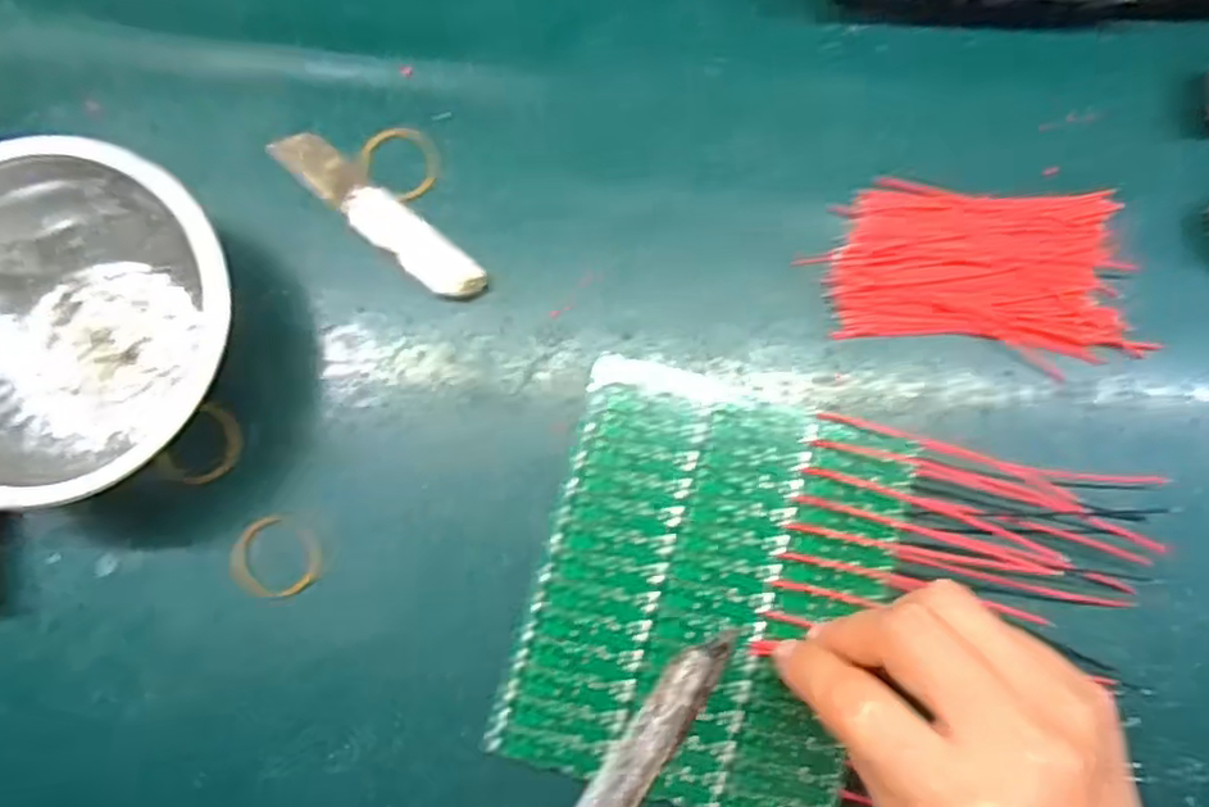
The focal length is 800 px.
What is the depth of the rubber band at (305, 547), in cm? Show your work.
Opposite edges: (229, 557), (323, 557)
Actual size parallel to the image plane ≈ 3.6 cm
Apparent size = 323 - 229 = 94 px
Distance from the camera = focal length * actual size / apparent size = 800 * 3.6 / 94 = 30.6 cm
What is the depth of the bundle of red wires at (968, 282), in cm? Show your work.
Opposite edges: (827, 254), (1123, 270)
Actual size parallel to the image plane ≈ 11.7 cm
Apparent size = sqrt((1123 - 827)^2 + (270 - 254)^2) = 296 px
Distance from the camera = focal length * actual size / apparent size = 800 * 11.7 / 296 = 31.6 cm
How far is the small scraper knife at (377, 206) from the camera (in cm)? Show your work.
Opposite edges: (286, 137), (475, 297)
Actual size parallel to the image plane ≈ 9.9 cm
Apparent size = sqrt((475 - 286)^2 + (297 - 137)^2) = 248 px
Distance from the camera = focal length * actual size / apparent size = 800 * 9.9 / 248 = 31.9 cm
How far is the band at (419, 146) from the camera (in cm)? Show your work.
Opposite edges: (372, 133), (436, 186)
Actual size parallel to the image plane ≈ 3.3 cm
Apparent size = sqrt((436 - 372)^2 + (186 - 133)^2) = 83 px
Distance from the camera = focal length * actual size / apparent size = 800 * 3.3 / 83 = 31.8 cm
